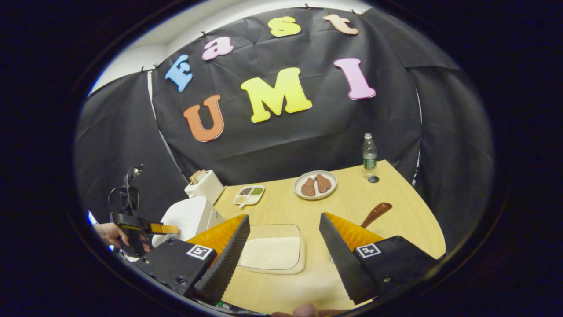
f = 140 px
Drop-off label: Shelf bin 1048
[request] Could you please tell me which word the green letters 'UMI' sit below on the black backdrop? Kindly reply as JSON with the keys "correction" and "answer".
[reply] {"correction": "The letters 'UMI' are not green; they are orange, yellow and pink.", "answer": "Fast"}
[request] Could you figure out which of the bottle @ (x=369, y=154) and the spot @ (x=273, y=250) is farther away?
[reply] The bottle
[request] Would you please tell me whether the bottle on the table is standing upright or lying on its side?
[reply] The bottle is standing upright.
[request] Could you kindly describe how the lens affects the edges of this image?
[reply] The wide fisheye lens curves the scene and leaves the image's edges and corners dark.
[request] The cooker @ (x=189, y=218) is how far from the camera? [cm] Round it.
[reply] 35 cm
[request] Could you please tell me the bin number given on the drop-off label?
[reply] The bin number on the label is 1048.
